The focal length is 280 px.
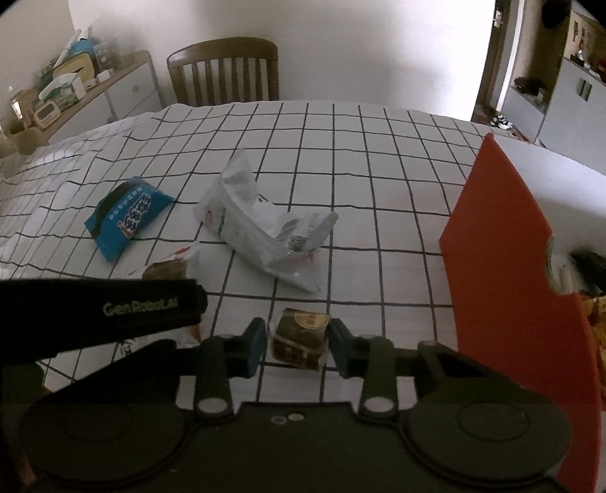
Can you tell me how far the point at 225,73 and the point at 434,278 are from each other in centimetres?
104.4

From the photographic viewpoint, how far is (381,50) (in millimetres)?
777

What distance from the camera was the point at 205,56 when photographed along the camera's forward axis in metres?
0.796

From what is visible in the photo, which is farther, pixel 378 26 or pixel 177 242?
pixel 378 26

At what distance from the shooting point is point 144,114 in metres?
0.409

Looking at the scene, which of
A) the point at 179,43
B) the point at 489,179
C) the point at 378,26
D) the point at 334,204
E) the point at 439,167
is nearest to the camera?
the point at 489,179

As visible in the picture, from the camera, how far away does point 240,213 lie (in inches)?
7.85

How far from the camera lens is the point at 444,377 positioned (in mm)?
65

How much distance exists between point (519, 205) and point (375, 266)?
0.398 feet

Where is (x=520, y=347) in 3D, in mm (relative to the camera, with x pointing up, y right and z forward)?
(-44, 110, 102)

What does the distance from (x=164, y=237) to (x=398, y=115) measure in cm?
36.1

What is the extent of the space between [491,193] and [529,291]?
0.223 feet

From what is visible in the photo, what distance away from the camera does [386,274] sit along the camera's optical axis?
0.689ft

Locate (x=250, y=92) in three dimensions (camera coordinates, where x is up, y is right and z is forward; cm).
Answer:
(60.5, -17.2, 89.2)

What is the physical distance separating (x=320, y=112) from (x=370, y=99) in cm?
75.1

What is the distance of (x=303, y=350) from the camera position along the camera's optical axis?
153mm

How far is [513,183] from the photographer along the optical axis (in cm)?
11.6

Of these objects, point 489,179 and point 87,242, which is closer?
point 489,179

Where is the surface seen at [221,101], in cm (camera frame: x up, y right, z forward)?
(61.3, -29.8, 95.3)

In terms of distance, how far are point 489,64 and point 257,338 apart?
10.520 feet

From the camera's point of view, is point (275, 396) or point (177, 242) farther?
point (177, 242)

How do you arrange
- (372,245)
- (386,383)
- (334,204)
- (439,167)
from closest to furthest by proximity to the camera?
(386,383) → (372,245) → (334,204) → (439,167)

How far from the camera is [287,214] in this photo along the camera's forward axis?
0.226 metres
